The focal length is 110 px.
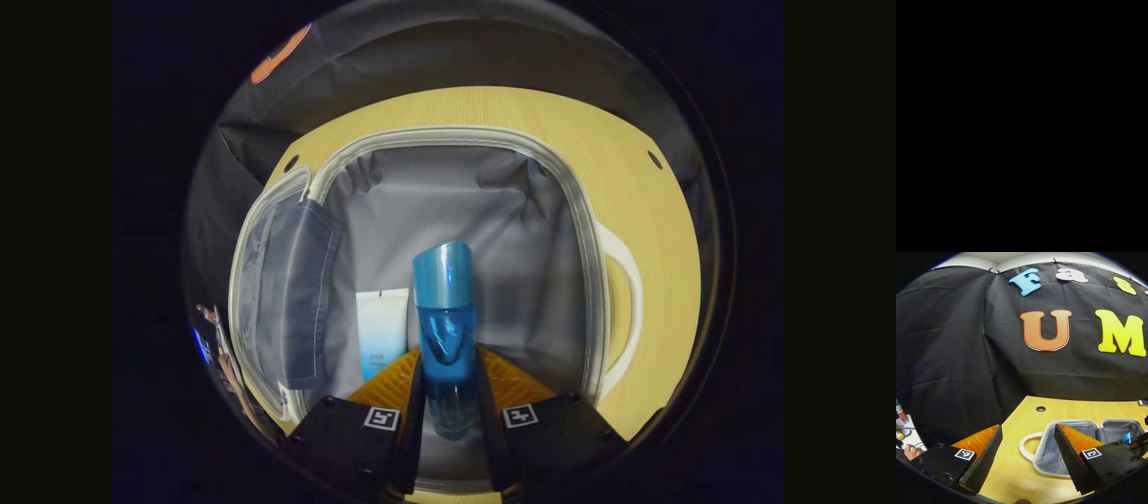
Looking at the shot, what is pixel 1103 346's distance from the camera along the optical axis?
461mm

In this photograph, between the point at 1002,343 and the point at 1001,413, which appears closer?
the point at 1002,343

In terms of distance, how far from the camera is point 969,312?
54.4 centimetres

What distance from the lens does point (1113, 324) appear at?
390mm

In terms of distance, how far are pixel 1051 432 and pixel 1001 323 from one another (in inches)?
28.92

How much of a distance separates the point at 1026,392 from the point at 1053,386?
20.5 centimetres

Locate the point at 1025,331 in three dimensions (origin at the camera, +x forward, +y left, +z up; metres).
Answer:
(0.642, -0.019, 0.331)

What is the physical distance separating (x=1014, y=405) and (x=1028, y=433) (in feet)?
1.508

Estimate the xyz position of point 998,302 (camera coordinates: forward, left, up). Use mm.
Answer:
(599, 177, 601)

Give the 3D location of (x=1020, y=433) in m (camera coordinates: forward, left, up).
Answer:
(0.379, 0.008, -0.240)

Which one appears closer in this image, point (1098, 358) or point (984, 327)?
point (1098, 358)

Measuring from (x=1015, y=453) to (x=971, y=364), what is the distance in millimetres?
598

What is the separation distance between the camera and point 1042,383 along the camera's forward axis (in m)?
0.678

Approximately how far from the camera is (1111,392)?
0.503 m

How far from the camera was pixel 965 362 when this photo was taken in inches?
24.18

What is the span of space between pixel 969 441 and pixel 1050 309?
29.43 inches

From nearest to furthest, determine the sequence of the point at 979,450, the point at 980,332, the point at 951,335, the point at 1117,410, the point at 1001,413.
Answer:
the point at 979,450, the point at 1117,410, the point at 951,335, the point at 980,332, the point at 1001,413

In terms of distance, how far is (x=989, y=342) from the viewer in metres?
0.707

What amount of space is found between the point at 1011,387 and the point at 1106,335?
0.730 m

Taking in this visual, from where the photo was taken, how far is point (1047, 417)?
478 millimetres

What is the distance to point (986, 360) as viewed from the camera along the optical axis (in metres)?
0.724

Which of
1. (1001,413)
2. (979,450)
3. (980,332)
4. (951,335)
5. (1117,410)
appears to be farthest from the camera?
(1001,413)
